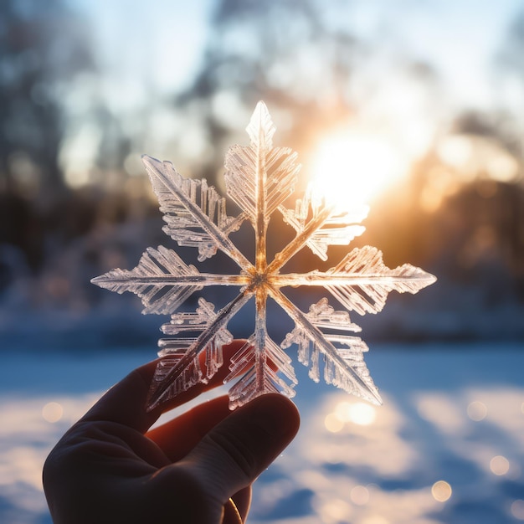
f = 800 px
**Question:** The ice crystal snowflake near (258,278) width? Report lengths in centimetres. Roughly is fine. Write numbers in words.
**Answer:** Twelve centimetres.

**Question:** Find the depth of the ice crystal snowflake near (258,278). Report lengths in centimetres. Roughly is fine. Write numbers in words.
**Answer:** Twenty-eight centimetres.

